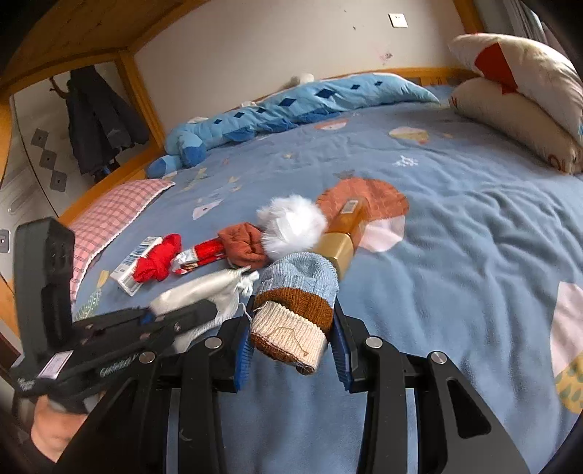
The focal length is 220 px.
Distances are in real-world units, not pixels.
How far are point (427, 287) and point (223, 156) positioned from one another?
946mm

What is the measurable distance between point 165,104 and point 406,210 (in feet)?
4.84

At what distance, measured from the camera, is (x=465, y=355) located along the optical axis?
10.8 centimetres

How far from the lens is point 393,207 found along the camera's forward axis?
25.5 centimetres

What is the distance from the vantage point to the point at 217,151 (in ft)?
3.27

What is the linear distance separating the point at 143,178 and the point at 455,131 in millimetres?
1408

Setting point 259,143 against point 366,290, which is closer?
point 366,290

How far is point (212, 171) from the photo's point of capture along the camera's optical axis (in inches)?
29.81

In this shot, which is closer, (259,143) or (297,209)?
(297,209)

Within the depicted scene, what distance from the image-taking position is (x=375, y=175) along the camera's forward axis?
0.33 m

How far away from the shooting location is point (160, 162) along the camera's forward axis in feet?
3.20

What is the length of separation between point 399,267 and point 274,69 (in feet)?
3.87

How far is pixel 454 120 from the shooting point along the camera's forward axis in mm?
489

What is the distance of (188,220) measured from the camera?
0.44m

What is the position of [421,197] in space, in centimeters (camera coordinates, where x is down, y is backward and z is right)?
(-6.1, -24.8, 16.7)

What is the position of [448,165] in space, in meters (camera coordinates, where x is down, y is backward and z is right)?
(-0.136, -0.296, 0.272)

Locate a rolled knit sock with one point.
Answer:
(295, 313)

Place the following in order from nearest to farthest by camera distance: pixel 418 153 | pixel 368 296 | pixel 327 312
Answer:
pixel 327 312
pixel 368 296
pixel 418 153
